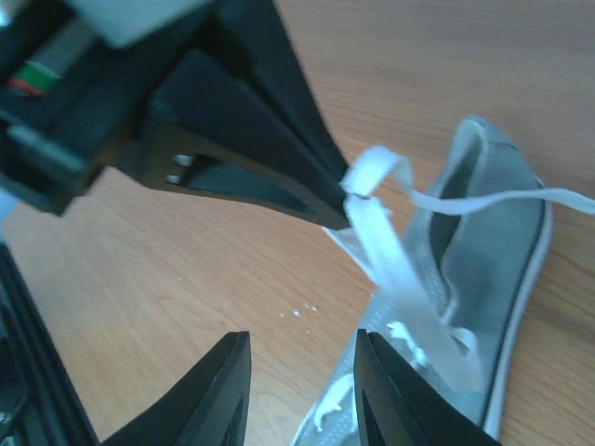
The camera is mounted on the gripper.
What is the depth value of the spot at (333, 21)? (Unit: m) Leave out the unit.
0.380
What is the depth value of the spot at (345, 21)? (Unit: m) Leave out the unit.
0.371
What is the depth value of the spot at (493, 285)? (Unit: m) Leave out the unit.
0.181
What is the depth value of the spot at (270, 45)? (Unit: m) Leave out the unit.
0.098
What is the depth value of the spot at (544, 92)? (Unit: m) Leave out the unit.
0.240
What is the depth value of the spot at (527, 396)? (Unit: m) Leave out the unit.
0.185
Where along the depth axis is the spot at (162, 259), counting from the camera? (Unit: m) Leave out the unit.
0.373
